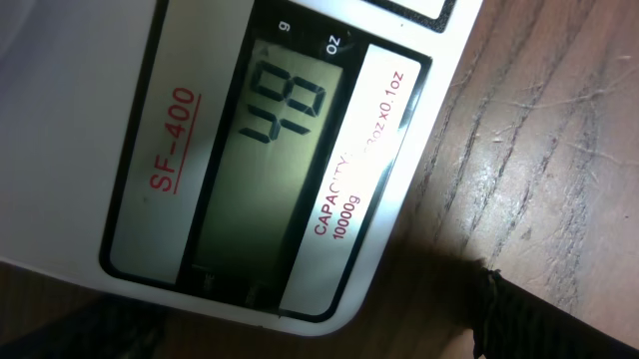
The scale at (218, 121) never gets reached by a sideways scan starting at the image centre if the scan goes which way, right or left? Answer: right
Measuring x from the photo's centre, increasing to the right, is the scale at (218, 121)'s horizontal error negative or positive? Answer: negative
